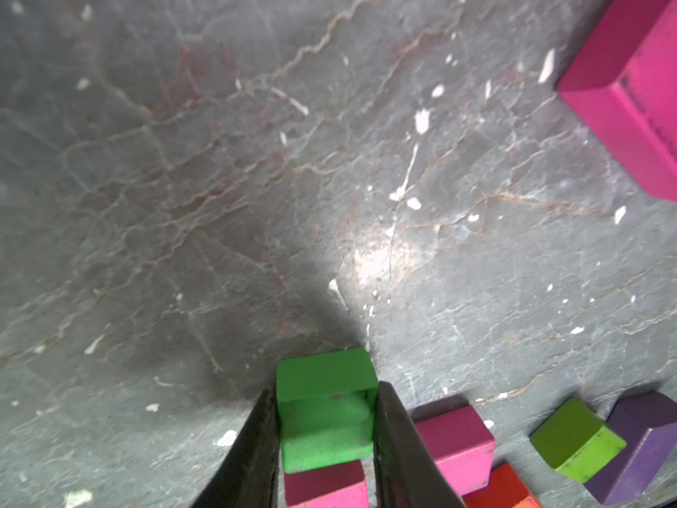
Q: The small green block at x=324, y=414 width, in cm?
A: 2.8 cm or so.
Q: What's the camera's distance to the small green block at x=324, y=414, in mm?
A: It's 81 mm away.
